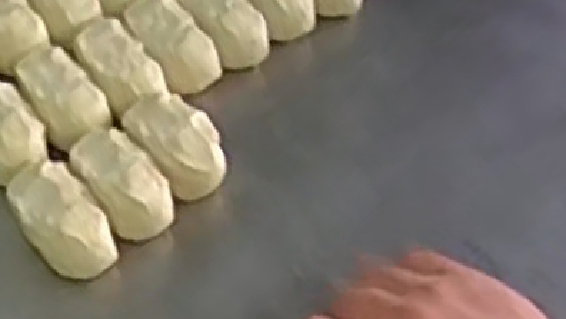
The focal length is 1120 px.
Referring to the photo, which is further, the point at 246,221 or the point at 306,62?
the point at 306,62

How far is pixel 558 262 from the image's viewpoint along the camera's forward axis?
26.40 inches

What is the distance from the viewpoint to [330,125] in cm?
72.3

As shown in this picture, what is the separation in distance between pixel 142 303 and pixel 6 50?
184 mm

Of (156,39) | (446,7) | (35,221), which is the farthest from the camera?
(446,7)

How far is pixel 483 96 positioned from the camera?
73.8 cm

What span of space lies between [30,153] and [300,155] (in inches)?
6.63

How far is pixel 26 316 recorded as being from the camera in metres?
0.636

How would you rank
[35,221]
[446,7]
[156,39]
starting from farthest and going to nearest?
1. [446,7]
2. [156,39]
3. [35,221]

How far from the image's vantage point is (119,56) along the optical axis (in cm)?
69.5

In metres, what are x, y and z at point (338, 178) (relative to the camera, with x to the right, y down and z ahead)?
(0.034, 0.011, 0.698)

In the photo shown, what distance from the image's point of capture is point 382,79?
75.1cm

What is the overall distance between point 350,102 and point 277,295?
161mm

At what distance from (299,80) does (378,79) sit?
53 millimetres

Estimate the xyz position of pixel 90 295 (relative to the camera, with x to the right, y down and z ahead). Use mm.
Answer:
(-111, 78, 648)

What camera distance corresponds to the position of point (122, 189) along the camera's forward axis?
2.090ft

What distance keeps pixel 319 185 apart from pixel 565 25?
22.8cm

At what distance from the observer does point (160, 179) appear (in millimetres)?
648

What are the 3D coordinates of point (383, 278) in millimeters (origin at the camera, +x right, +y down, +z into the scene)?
(52, 62, 596)

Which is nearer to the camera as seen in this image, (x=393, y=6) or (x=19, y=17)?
(x=19, y=17)

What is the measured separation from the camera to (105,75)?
0.688 meters

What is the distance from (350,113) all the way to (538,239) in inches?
5.64
